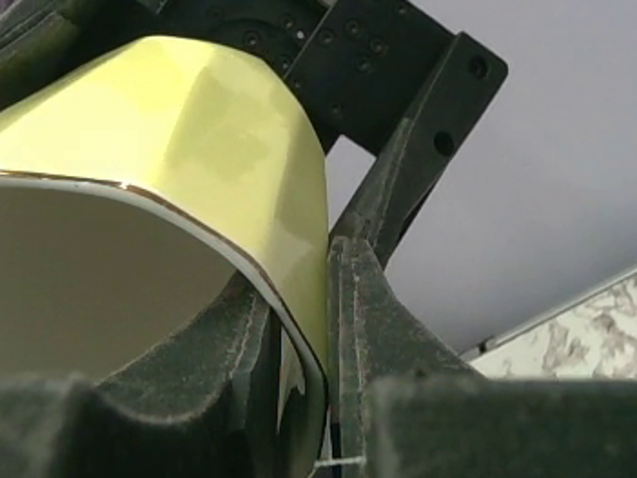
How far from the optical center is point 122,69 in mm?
140

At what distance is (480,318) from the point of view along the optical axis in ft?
2.424

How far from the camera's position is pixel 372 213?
6.99 inches

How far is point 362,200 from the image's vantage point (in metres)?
0.190

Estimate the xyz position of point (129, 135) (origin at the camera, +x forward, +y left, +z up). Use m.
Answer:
(0.112, 0.030, 0.016)

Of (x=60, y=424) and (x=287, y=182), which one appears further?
(x=287, y=182)

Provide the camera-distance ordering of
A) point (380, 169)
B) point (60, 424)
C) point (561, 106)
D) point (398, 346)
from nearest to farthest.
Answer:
1. point (60, 424)
2. point (398, 346)
3. point (380, 169)
4. point (561, 106)

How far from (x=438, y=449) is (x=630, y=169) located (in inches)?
27.05

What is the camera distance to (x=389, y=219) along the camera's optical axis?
0.181 m

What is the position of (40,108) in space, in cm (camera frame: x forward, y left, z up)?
(12.1, 4.7, 2.2)

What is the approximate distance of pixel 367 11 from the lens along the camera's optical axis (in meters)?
0.229

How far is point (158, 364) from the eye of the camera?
88mm

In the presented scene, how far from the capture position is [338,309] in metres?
0.108

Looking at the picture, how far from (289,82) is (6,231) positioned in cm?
11.4

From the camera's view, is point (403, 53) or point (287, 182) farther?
point (403, 53)

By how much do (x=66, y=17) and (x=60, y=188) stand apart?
0.090 m

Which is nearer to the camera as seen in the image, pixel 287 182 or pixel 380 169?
pixel 287 182

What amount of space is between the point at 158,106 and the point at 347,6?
12.2cm

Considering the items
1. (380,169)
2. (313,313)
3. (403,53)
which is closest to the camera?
(313,313)

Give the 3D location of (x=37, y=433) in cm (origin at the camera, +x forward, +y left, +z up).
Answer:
(3.6, 1.4, -0.9)

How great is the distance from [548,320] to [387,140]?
0.490 metres

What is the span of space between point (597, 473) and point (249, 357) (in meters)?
0.061

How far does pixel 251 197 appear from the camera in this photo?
116 mm
